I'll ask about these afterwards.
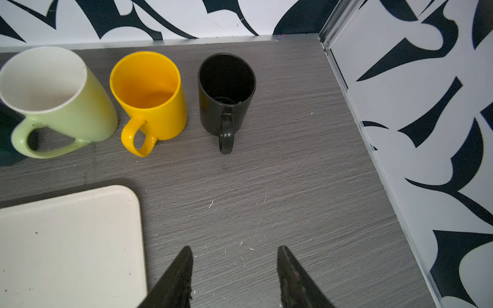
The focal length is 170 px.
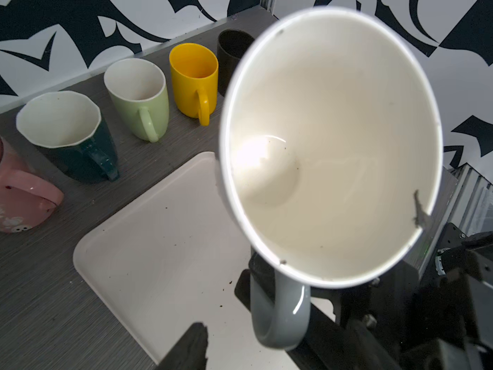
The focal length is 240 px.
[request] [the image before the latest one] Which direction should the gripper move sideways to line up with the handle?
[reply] left
